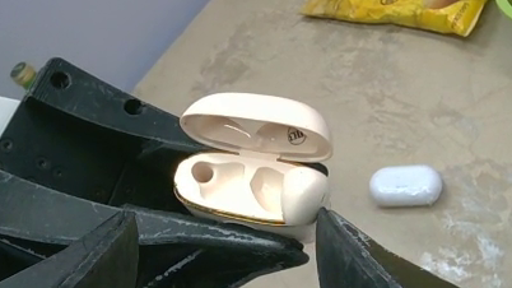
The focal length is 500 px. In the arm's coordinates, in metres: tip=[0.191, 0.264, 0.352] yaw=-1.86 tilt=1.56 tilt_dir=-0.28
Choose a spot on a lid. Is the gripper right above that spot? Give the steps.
Lid: at (285, 128)
Where the gripper would land: (255, 251)
Gap right in the image ≈ 0.022 m
Gap up in the image ≈ 0.028 m
Image right, in the arm's axes = (cos(yaw), sin(yaw)) = (cos(-1.86), sin(-1.86)) = (-0.285, -0.958)
Image up, in the arm's axes = (-sin(yaw), cos(yaw)) = (0.958, -0.285)
Move = gap right × image right + gap up × image up = 0.022 × (-0.285, -0.958) + 0.028 × (0.958, -0.285) = (0.021, -0.029) m
Goal = tip + move = (0.191, 0.264) + (0.021, -0.029) = (0.212, 0.235) m
Length of the move = √(0.021² + (-0.029)²) = 0.036 m
Lined up (within 0.02 m)? 0.036 ≥ 0.02, so no
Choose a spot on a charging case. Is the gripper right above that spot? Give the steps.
Charging case: at (254, 181)
Where the gripper would land: (255, 251)
Gap right in the image ≈ 0.006 m
Gap up in the image ≈ 0.018 m
Image right, in the arm's axes = (cos(yaw), sin(yaw)) = (cos(-1.86), sin(-1.86)) = (-0.285, -0.958)
Image up, in the arm's axes = (-sin(yaw), cos(yaw)) = (0.958, -0.285)
Move = gap right × image right + gap up × image up = 0.006 × (-0.285, -0.958) + 0.018 × (0.958, -0.285) = (0.016, -0.011) m
Goal = tip + move = (0.191, 0.264) + (0.016, -0.011) = (0.207, 0.253) m
Length of the move = √(0.016² + (-0.011)²) = 0.019 m
Lined up (within 0.02 m)? 0.019 < 0.02, so yes
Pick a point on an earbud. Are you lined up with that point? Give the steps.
Earbud: at (305, 187)
Where the gripper would land: (255, 251)
Gap right in the image ≈ 0.024 m
Gap up in the image ≈ 0.008 m
Image right, in the arm's axes = (cos(yaw), sin(yaw)) = (cos(-1.86), sin(-1.86)) = (-0.285, -0.958)
Image up, in the arm's axes = (-sin(yaw), cos(yaw)) = (0.958, -0.285)
Move = gap right × image right + gap up × image up = 0.024 × (-0.285, -0.958) + 0.008 × (0.958, -0.285) = (0.001, -0.025) m
Goal = tip + move = (0.191, 0.264) + (0.001, -0.025) = (0.192, 0.239) m
Length of the move = √(0.001² + (-0.025)²) = 0.025 m
Lined up (within 0.02 m)? 0.025 ≥ 0.02, so no
